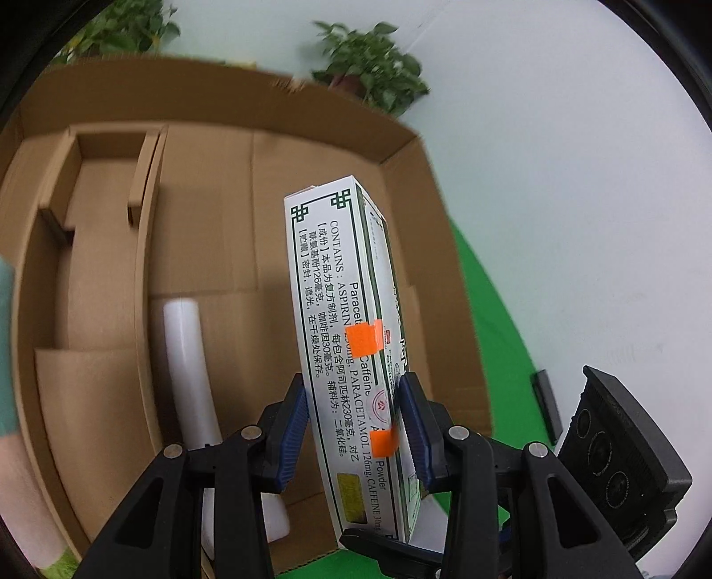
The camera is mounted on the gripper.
the surface at (206, 282) distance from viewpoint = 186 mm
the surface at (283, 467) z-depth = 70 mm
the surface at (281, 511) camera range = 133 mm
depth of the surface at (296, 163) = 256 mm
distance camera to the surface at (287, 362) = 212 mm
the surface at (412, 300) camera range = 318 mm
depth reading for the surface at (147, 213) = 114 mm
